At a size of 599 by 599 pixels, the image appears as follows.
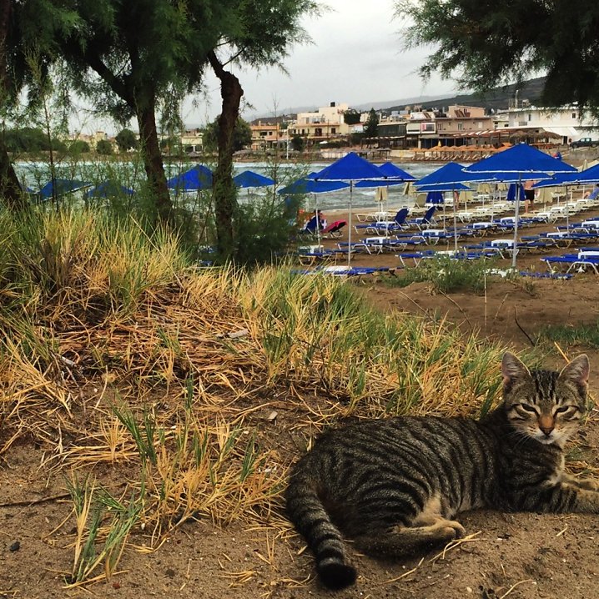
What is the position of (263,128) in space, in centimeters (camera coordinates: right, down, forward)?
(-62, -289, 1259)

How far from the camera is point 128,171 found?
6924 millimetres

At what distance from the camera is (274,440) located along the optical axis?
3.66 metres

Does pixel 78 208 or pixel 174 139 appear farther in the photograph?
pixel 174 139

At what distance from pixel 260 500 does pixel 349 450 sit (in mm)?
488

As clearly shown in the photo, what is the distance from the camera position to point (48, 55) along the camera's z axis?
9.53 metres

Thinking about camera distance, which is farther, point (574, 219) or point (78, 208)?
point (574, 219)

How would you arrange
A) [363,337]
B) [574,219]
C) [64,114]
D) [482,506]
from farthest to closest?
[574,219]
[64,114]
[363,337]
[482,506]

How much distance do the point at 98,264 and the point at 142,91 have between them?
6521mm

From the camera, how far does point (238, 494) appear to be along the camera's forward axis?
318cm

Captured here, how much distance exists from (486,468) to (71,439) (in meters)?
2.02

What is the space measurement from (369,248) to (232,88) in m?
12.9

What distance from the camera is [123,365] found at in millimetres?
3913

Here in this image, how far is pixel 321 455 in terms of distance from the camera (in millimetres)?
3427

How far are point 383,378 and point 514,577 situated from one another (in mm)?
1554

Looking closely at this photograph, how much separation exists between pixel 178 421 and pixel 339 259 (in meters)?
19.5

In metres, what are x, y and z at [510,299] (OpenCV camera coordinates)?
(3.42, -0.01, 12.23)

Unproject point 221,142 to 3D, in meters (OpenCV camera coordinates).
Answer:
(-1.11, -2.23, 10.51)

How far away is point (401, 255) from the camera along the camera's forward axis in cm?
2188

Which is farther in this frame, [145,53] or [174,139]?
[145,53]

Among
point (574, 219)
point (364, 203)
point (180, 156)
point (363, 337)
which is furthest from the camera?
point (364, 203)

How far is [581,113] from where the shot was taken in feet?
33.9

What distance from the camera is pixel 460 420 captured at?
3996 millimetres
